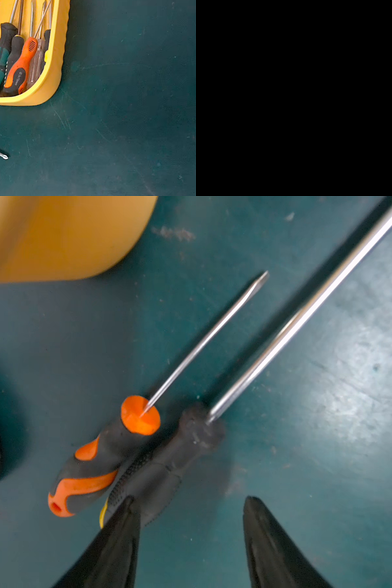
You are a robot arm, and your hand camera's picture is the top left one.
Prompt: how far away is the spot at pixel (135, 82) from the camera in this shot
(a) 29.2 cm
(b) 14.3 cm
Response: a

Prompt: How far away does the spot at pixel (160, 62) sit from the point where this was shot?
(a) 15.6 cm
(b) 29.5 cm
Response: b

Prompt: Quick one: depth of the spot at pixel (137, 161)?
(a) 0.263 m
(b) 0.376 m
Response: a

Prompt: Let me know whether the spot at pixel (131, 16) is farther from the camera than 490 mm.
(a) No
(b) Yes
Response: a

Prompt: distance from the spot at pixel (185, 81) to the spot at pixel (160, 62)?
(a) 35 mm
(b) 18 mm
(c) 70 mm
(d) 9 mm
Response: a

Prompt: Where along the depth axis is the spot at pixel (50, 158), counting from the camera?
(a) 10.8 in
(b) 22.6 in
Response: a

